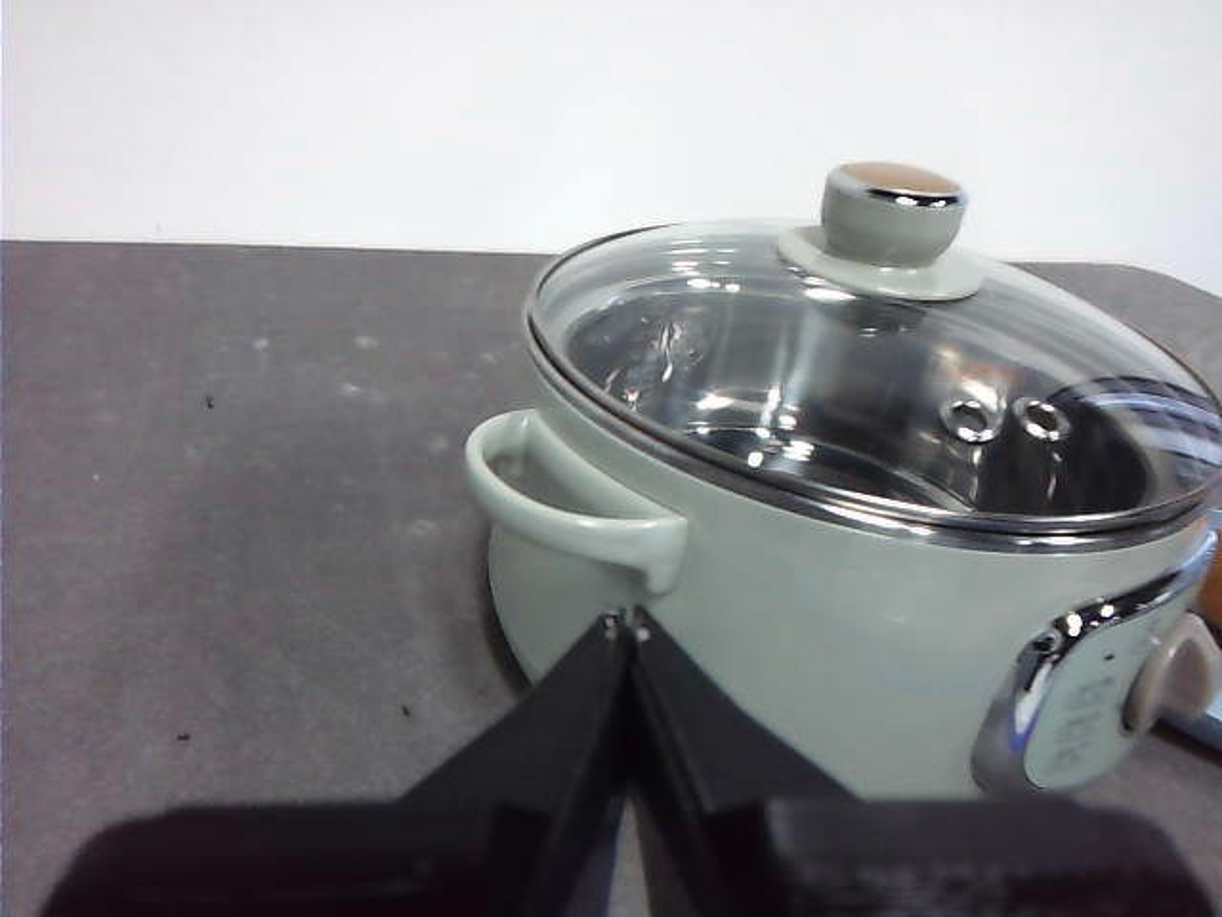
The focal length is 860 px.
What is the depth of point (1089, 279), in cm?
101.0
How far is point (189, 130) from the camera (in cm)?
66.4
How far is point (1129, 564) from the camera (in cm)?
22.8
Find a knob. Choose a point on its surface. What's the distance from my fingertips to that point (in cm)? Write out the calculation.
Where the fingertips would meet: at (624, 634), depth: about 13.3 cm
Knob: at (892, 214), depth: about 27.5 cm
Forward = object depth - fingertip depth = 27.5 - 13.3 = 14.2 cm
Right of the fingertips: about 8.4 cm
Down from the fingertips: about -10.4 cm
Straight-line distance = sqrt(forward^2 + right^2 + down^2) = sqrt(14.2^2 + 8.4^2 + (-10.4)^2) = 19.5 cm
